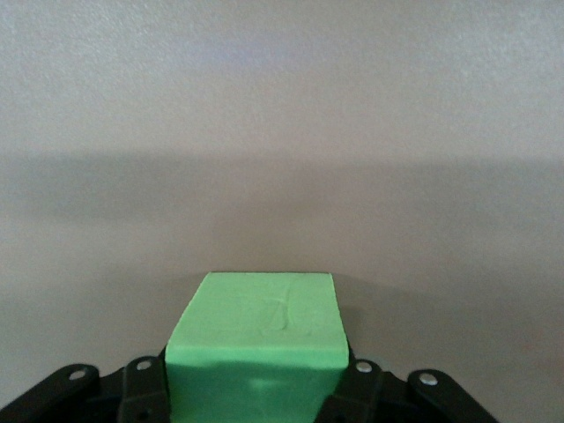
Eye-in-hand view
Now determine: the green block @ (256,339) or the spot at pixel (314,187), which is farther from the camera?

That would be the spot at pixel (314,187).

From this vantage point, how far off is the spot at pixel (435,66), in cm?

Approximately 13.5 centimetres.

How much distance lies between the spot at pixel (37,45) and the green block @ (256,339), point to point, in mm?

About 146 millimetres apart.

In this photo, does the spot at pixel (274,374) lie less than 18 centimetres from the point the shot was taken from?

yes

